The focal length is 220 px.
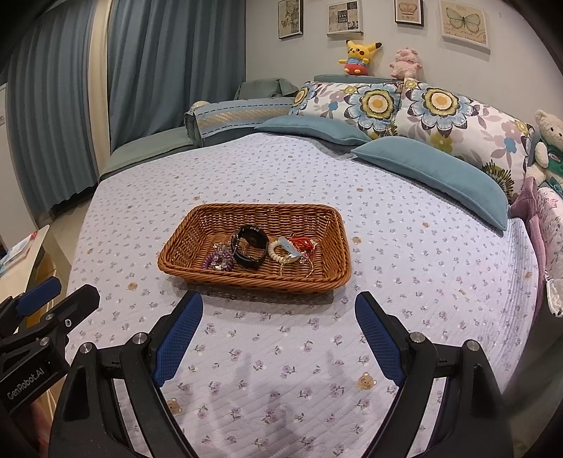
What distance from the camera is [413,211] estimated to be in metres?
0.508

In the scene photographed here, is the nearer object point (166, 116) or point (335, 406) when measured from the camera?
point (335, 406)

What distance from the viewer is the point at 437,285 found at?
0.998 feet

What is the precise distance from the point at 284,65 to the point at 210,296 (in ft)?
6.673

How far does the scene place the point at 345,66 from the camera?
1015mm

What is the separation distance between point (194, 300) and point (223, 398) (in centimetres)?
17.1

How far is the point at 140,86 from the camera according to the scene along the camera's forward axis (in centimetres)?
144.1

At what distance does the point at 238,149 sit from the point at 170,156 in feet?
1.195

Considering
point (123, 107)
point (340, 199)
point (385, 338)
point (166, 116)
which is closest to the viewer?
point (385, 338)

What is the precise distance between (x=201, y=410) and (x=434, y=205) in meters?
0.703

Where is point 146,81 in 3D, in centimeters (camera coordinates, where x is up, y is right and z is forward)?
(154.8, -135.5, 146.8)

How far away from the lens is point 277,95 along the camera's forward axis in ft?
5.248

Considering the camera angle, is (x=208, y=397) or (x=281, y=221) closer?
(x=208, y=397)

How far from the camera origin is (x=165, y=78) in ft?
5.137

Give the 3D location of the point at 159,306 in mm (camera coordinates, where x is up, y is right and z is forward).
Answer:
(-113, -190, 288)

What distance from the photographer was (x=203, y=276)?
0.900ft

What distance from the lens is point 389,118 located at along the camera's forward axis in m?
0.824

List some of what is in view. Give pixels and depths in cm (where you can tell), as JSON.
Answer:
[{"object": "pale bead bracelet", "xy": [277, 251]}, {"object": "black watch", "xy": [249, 251]}, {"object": "basket", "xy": [343, 247], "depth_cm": 31.0}, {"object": "purple bead bracelet", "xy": [218, 261]}, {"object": "bed", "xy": [422, 282], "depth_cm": 31.6}]
